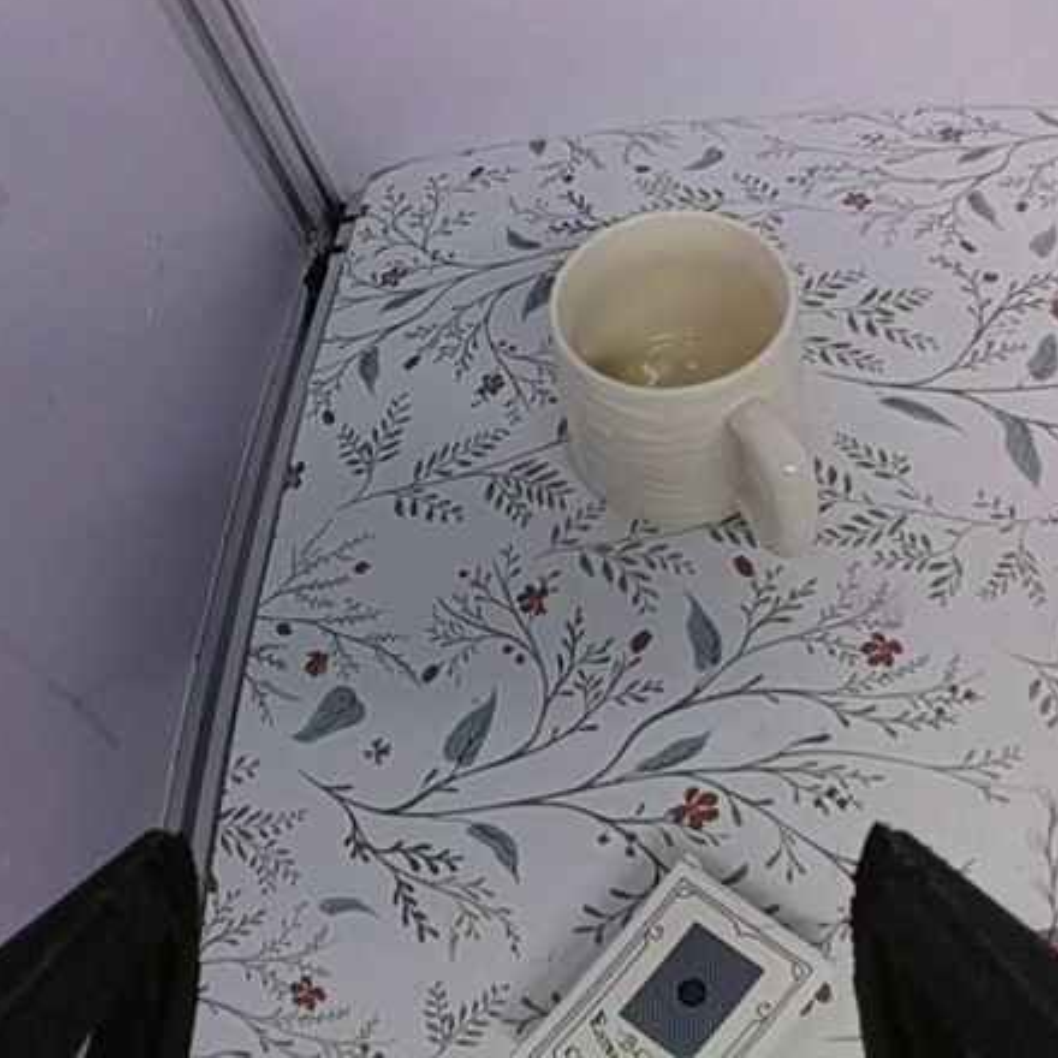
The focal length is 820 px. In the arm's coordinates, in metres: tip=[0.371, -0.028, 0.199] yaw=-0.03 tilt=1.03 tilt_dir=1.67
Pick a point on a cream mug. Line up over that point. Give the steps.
Cream mug: pixel (676, 301)
Going straight down, the gripper lands at: (640, 917)
Gap right in the image ≈ 0.034 m
Gap up in the image ≈ 0.234 m
Image right, in the arm's axes = (cos(yaw), sin(yaw)) = (cos(-0.03), sin(-0.03)) = (1.000, -0.030)
Image up, in the arm's axes = (-sin(yaw), cos(yaw)) = (0.030, 1.000)
Move = gap right × image right + gap up × image up = 0.034 × (1.000, -0.030) + 0.234 × (0.030, 1.000) = (0.041, 0.233) m
Target = tip + move = (0.371, -0.028) + (0.041, 0.233) = (0.412, 0.205) m
Length of the move = √(0.041² + 0.233²) = 0.237 m
Lined up before moving (within 0.02 m)? 0.237 ≥ 0.02, so no
